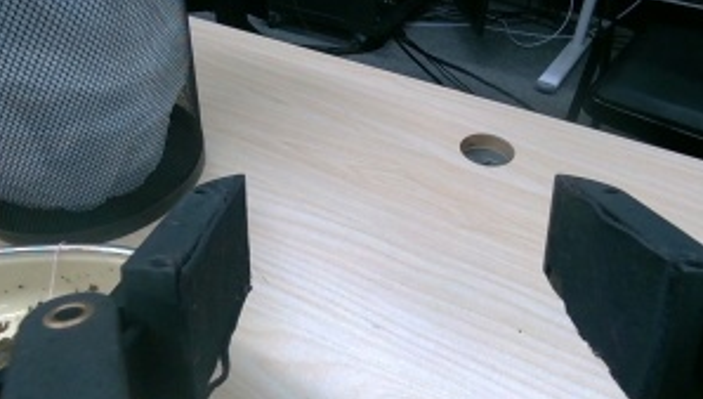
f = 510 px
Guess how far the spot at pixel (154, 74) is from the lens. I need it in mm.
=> around 351 mm
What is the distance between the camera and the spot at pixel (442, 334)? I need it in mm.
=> around 329 mm
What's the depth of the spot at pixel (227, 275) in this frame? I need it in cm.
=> around 8.4 cm
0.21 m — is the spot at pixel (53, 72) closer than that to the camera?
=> no
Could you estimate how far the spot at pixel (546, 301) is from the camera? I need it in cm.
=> around 34.8 cm
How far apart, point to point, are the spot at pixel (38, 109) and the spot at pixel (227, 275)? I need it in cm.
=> around 29.5 cm
